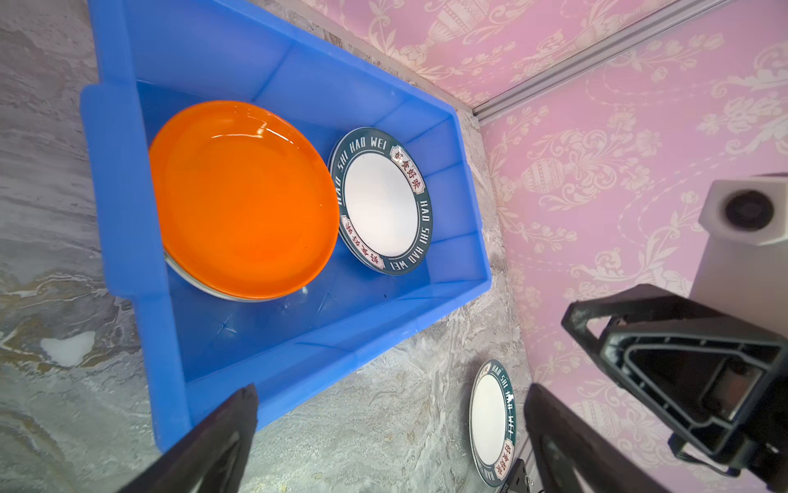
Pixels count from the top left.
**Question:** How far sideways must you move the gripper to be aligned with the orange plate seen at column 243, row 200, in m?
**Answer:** Left 0.115 m.

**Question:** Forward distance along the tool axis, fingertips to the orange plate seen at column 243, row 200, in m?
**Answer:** 0.151 m.

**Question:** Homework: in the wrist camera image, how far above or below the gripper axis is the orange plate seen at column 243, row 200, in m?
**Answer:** Up 0.016 m.

